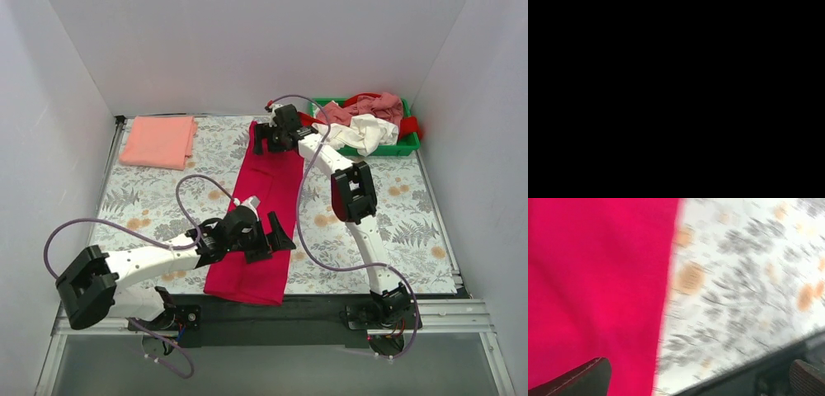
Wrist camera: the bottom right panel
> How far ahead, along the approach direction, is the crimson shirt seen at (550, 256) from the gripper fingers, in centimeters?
7.4 centimeters
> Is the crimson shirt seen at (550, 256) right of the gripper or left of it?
Left
